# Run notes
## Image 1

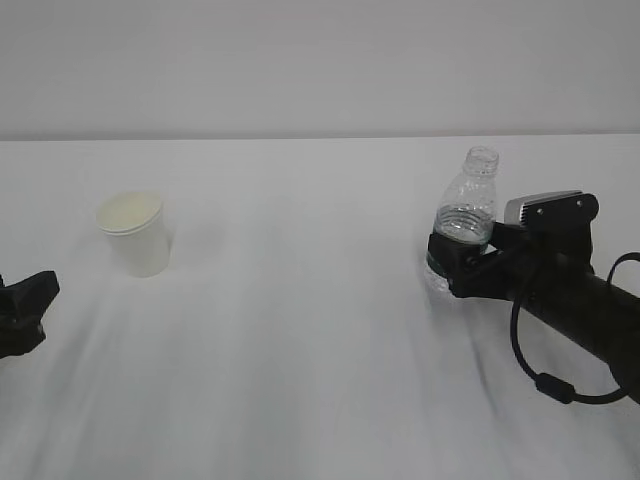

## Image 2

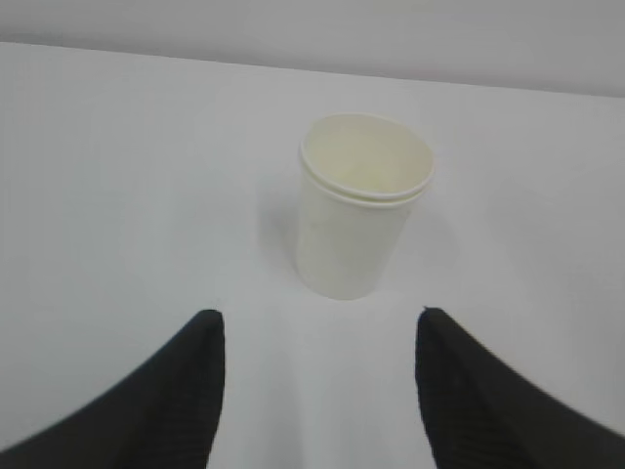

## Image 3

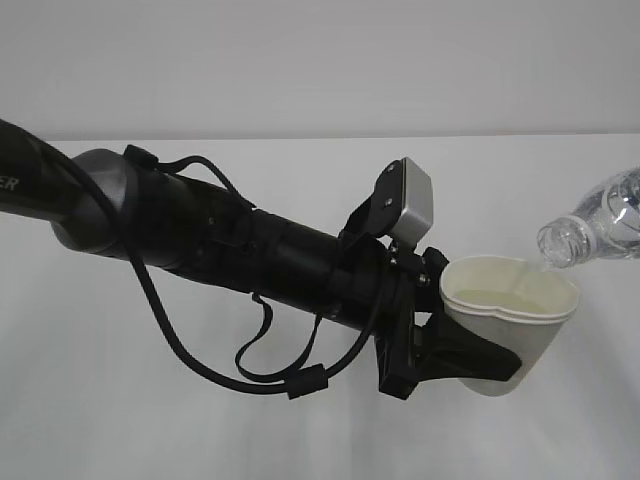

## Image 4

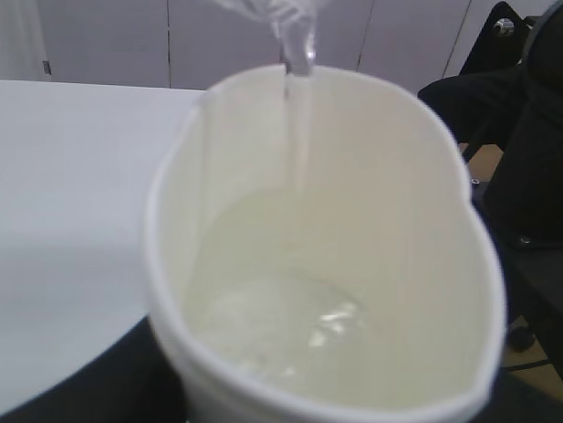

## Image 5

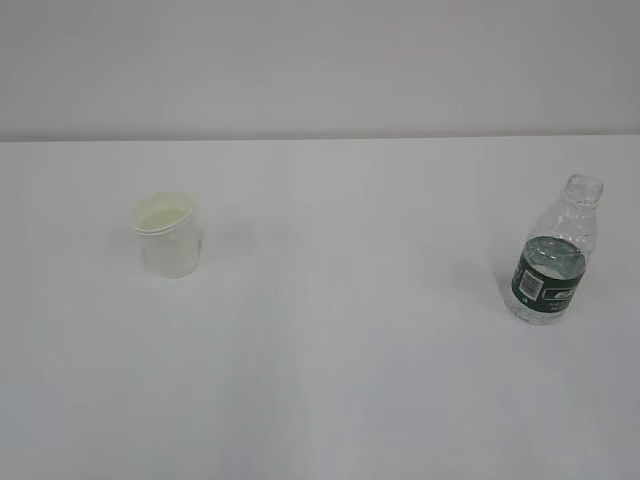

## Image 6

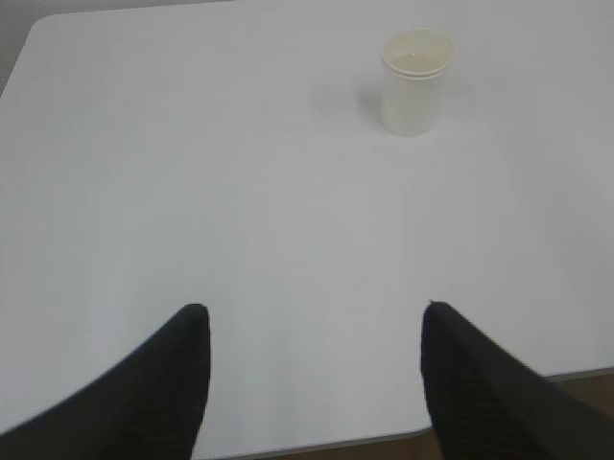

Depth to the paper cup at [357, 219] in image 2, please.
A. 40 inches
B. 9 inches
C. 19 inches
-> B. 9 inches
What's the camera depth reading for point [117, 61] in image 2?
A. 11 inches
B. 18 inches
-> B. 18 inches
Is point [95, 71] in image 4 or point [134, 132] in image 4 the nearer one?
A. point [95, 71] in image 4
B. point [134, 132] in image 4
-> B. point [134, 132] in image 4
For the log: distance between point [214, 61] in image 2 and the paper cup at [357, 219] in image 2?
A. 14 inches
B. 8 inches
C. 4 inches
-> A. 14 inches
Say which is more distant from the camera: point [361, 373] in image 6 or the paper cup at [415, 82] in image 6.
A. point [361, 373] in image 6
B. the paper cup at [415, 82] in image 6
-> B. the paper cup at [415, 82] in image 6
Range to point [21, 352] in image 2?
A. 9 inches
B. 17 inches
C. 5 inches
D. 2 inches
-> A. 9 inches
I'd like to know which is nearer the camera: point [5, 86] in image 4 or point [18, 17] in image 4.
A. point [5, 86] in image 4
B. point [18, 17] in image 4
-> A. point [5, 86] in image 4
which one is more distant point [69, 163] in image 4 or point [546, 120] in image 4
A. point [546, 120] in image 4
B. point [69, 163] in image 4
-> B. point [69, 163] in image 4
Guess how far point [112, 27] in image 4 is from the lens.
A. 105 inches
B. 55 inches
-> B. 55 inches
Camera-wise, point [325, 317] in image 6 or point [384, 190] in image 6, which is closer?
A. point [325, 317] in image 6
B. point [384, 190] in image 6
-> A. point [325, 317] in image 6
